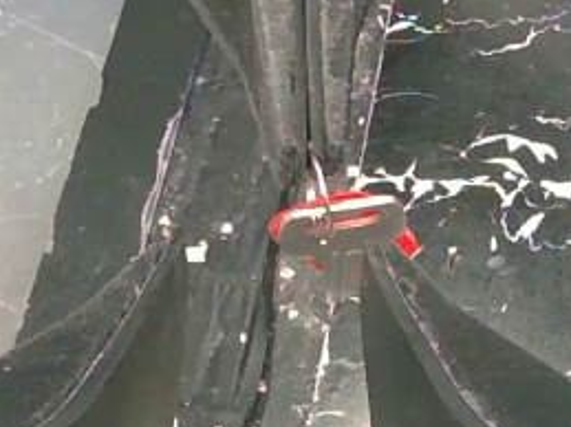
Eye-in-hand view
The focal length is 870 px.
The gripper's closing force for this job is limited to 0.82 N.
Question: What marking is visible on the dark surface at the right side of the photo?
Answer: The dark surface bears jagged, irregular white streaks.

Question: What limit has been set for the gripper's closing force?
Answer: The gripper's closing force is limited to 0.82 N.

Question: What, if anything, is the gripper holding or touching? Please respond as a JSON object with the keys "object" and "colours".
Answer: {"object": "flat oval item with a thin metal loop", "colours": ["red", "grey"]}

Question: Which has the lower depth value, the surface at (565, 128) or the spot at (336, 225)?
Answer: spot at (336, 225)

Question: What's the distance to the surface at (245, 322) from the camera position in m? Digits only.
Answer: 0.393

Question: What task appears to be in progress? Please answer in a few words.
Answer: Picking up or handling a small item

